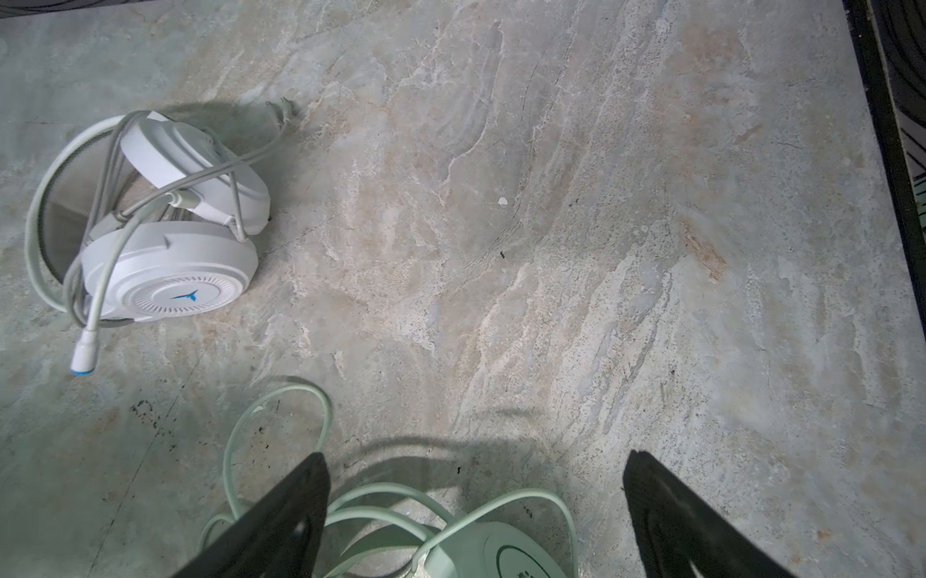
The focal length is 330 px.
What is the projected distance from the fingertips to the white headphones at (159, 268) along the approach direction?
13.9 centimetres along the approach axis.

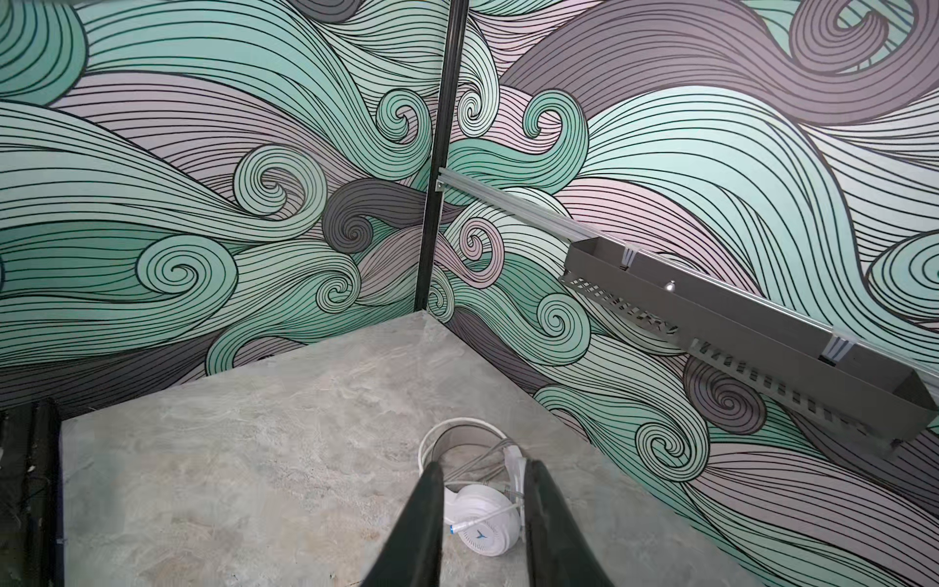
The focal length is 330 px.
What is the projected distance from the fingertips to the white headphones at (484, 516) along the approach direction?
20.4 centimetres along the approach axis.

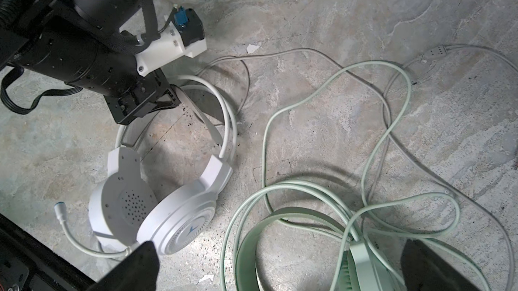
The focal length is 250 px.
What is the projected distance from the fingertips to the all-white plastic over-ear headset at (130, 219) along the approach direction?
16.8 centimetres along the approach axis.

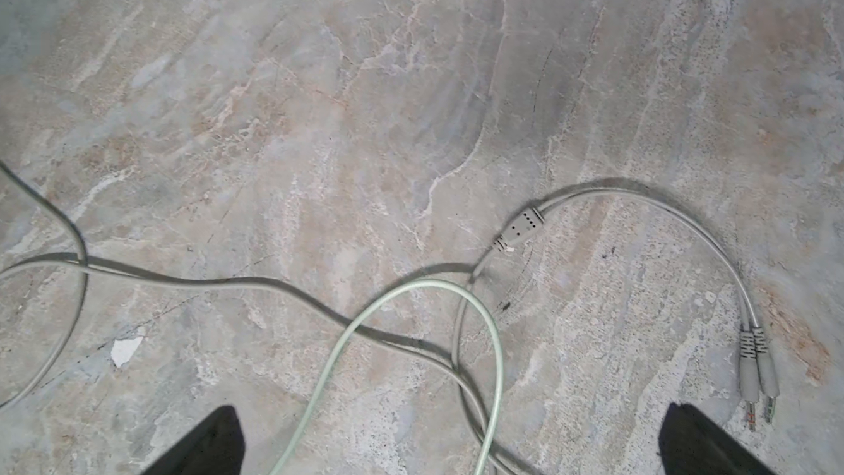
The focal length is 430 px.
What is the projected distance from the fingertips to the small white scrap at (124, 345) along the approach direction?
13.8 centimetres along the approach axis.

